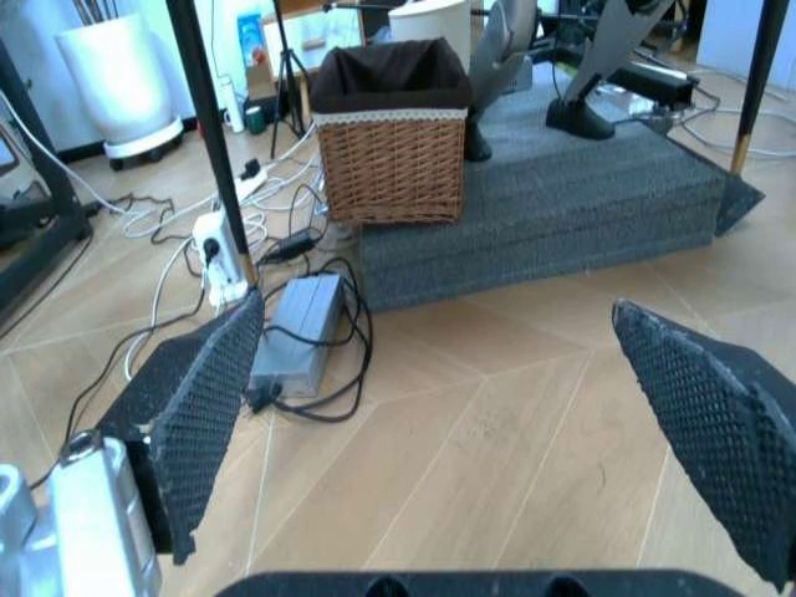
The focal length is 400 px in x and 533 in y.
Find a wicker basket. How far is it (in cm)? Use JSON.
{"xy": [393, 171], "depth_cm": 84.7}
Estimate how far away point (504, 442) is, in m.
0.64
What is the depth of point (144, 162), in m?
2.14
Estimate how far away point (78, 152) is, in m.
2.42
